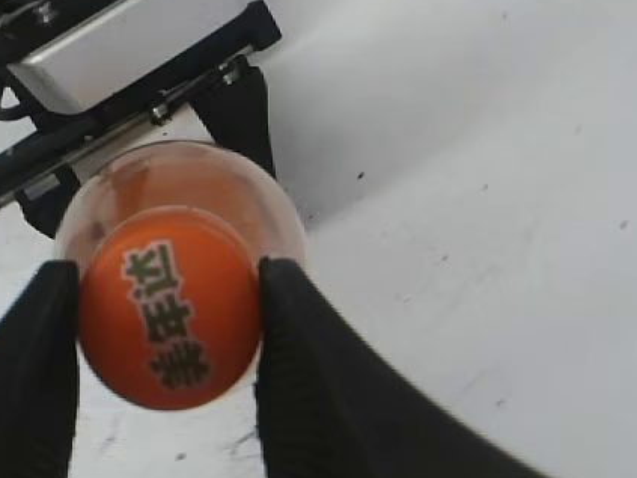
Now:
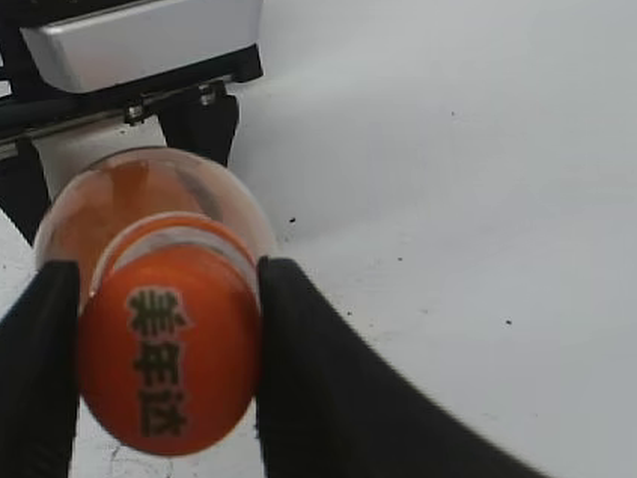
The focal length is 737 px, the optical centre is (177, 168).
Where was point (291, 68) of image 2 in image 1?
[312, 22]
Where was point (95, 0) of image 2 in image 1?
[68, 17]
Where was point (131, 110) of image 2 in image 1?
[156, 111]
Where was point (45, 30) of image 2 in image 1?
[27, 62]
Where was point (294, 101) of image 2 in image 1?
[327, 54]
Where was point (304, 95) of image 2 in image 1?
[336, 45]
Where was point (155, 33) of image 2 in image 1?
[137, 32]
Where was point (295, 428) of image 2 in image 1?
on the gripper
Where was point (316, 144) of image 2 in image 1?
[362, 90]
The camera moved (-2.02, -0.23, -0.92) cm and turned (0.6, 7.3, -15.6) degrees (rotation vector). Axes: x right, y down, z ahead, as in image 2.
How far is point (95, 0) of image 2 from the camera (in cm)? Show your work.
Same point in image 1: (68, 17)
Lens distortion: small
Without the rotation = (68, 17) rotated by (-0.6, -7.3, 15.6) degrees = (16, -16)
Disparity in x = 16 - 95 = -79 px
Pixels from centre = 16 - 177 = -161 px
Depth = (focal length * move right - pixels from centre * move ahead) / disparity = (737 * (-2.02) - (-161) * (-0.92)) / (-79) = (-1488.74 - 148.12) / (-79) = -1636.86 / (-79) = 20.7 cm
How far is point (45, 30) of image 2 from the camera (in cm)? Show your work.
Same point in image 1: (27, 62)
Lens distortion: small
Without the rotation = (27, 62) rotated by (-0.6, -7.3, 15.6) degrees = (-38, 16)
Disparity in x = -38 - 45 = -83 px
Pixels from centre = -38 - 177 = -215 px
Depth = (focal length * move right - pixels from centre * move ahead) / disparity = (737 * (-2.02) - (-215) * (-0.92)) / (-83) = (-1488.74 - 197.8) / (-83) = -1686.54 / (-83) = 20.3 cm
